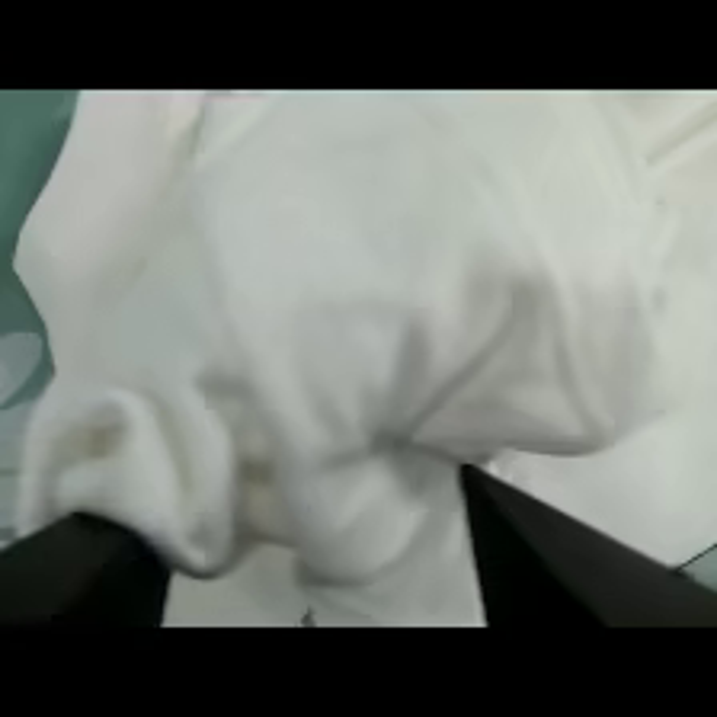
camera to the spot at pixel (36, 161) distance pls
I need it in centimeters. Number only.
19.2
